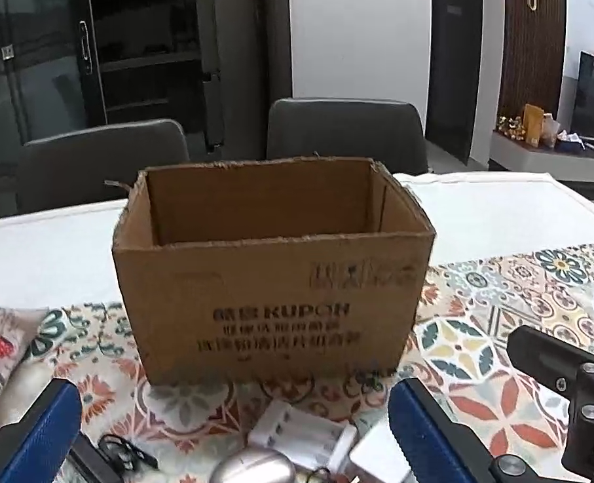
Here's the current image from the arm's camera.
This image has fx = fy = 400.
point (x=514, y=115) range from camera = 2.556 meters.
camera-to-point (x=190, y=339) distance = 0.299 meters.
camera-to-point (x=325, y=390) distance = 0.336 meters.
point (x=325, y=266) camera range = 0.275 meters.
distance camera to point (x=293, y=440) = 0.286 meters.
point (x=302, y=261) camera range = 0.271 meters.
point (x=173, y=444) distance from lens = 0.280 meters.
